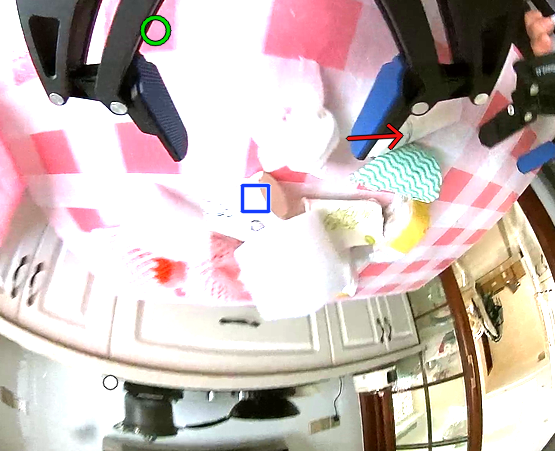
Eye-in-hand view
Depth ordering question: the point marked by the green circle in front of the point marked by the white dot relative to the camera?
Yep.
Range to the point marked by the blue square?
18 centimeters.
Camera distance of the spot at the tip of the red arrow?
15 centimeters.
